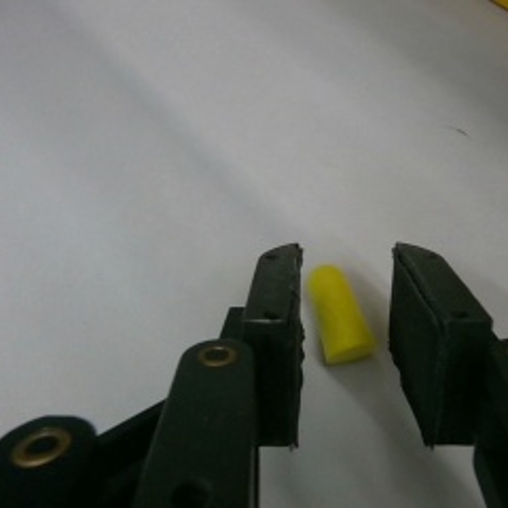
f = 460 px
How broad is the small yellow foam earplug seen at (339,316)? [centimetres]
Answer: approximately 1.1 cm
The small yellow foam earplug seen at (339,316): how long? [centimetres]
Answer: approximately 2.4 cm
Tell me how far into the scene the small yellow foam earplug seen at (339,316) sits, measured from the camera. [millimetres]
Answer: approximately 107 mm
